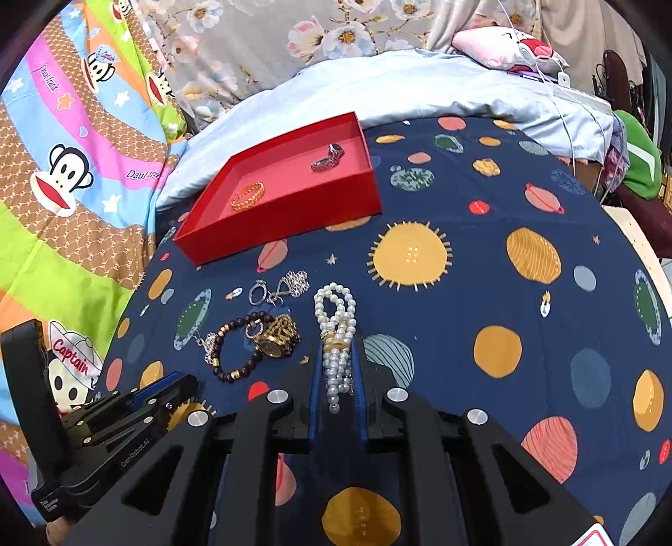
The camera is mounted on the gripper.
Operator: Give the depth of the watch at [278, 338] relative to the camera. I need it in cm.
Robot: Around 18.4 centimetres.
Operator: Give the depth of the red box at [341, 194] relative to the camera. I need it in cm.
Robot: Around 23.0 centimetres.
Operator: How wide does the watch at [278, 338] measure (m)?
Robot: The watch at [278, 338]: about 0.034 metres.
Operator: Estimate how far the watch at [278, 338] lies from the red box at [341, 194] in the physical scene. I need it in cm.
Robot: I'd say 13.9 centimetres.
